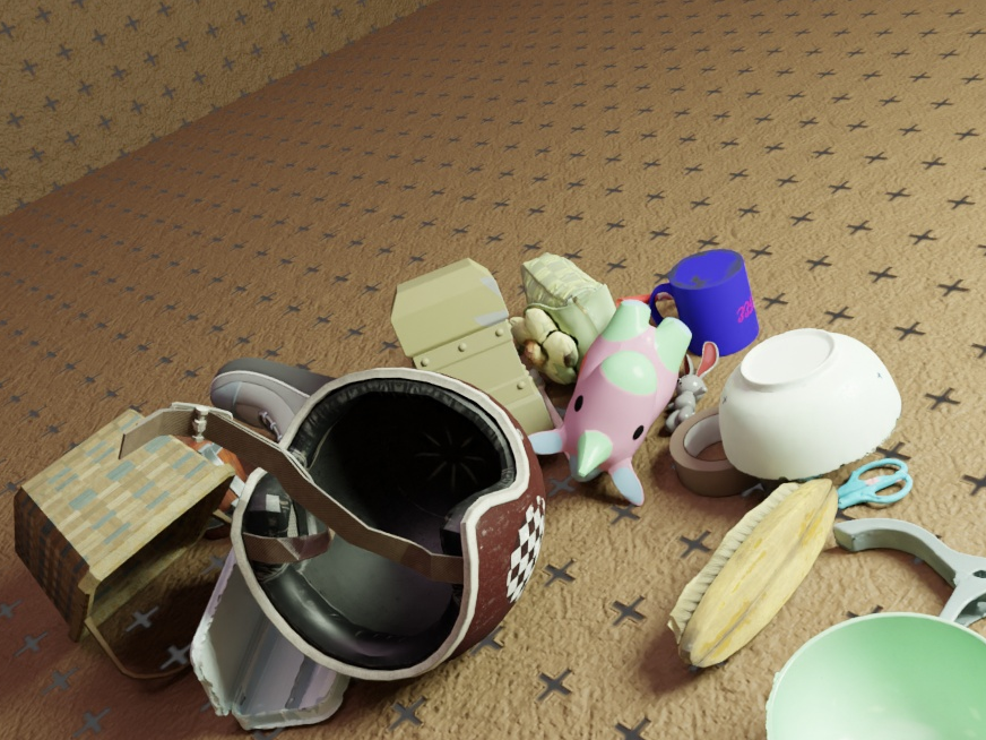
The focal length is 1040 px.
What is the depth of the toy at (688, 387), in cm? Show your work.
Endpoints: (706, 342), (674, 430)
Physical span ≈ 9.3 cm
Apparent span = √((706 - 674)² + (430 - 342)²) = 94 px
Depth = focal length × physical span / apparent span = 1040 × 9.3 / 94 = 102.9 cm
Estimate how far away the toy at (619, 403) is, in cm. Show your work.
Endpoints: (648, 306), (574, 478)
Physical span ≈ 17.7 cm
Apparent span = √((648 - 574)² + (478 - 306)²) = 187 px
Depth = focal length × physical span / apparent span = 1040 × 17.7 / 187 = 98.4 cm
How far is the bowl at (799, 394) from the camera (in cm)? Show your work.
Endpoints: (718, 405), (902, 405)
Physical span ≈ 15.2 cm
Apparent span = 902 - 718 = 184 px
Depth = focal length × physical span / apparent span = 1040 × 15.2 / 184 = 85.9 cm
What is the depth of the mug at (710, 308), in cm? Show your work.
Endpoints: (648, 302), (754, 302)
Physical span ≈ 11.1 cm
Apparent span = 754 - 648 = 106 px
Depth = focal length × physical span / apparent span = 1040 × 11.1 / 106 = 108.9 cm
